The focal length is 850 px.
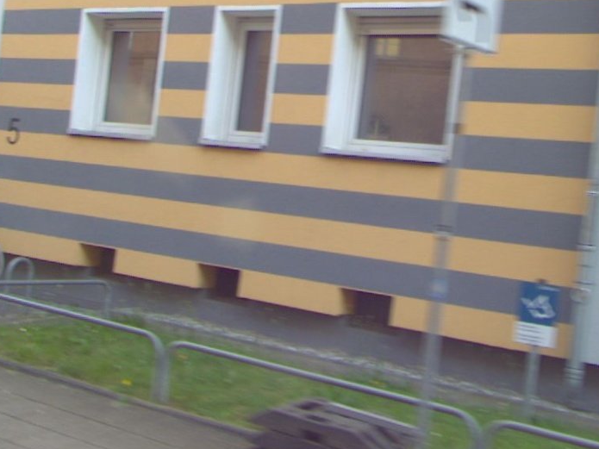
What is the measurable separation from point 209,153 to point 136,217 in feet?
3.79

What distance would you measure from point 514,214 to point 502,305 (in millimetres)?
738

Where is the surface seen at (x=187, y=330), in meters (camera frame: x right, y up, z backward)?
(-1.08, -1.00, -8.34)

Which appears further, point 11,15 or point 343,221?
point 11,15

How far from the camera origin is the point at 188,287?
8774 mm

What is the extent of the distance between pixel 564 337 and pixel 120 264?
15.8 feet

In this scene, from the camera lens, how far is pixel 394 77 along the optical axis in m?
8.77

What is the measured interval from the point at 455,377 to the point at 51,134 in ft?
17.9

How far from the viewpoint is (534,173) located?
6.93 meters

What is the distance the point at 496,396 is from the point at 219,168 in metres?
3.58

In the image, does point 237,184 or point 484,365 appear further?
point 237,184

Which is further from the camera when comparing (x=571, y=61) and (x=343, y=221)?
(x=343, y=221)

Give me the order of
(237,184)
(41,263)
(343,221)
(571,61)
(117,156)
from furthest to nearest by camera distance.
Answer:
(41,263)
(117,156)
(237,184)
(343,221)
(571,61)

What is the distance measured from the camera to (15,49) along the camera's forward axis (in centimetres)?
1032

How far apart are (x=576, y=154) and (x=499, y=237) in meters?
0.90

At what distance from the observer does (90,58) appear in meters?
9.90

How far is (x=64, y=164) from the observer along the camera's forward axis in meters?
9.80

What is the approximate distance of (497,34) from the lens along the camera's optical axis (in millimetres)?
4201

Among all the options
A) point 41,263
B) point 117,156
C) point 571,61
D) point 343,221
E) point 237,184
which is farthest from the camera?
point 41,263

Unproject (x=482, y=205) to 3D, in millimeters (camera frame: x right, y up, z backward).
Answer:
(1558, 157, -7163)

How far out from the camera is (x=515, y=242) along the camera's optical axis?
22.9ft

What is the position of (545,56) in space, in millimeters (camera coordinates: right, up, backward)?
(2016, 1326, -6906)

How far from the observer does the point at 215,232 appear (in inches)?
340
